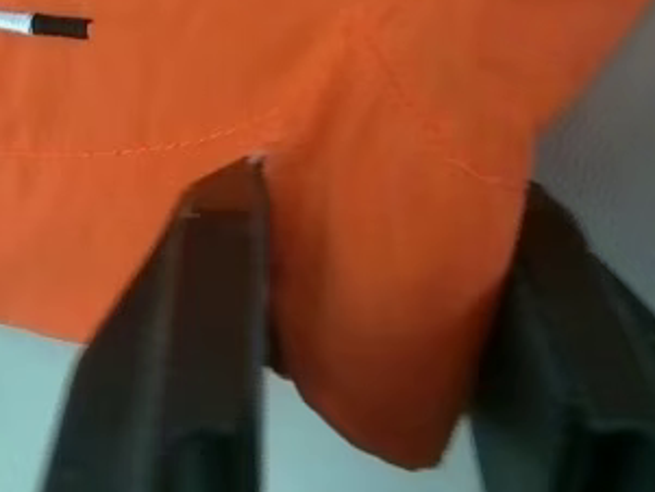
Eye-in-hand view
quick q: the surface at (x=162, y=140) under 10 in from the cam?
yes
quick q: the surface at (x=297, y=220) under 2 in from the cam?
no
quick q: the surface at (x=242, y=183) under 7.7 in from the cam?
yes
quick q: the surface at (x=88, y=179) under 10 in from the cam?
yes
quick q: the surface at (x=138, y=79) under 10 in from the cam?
yes
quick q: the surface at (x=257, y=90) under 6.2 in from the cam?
yes
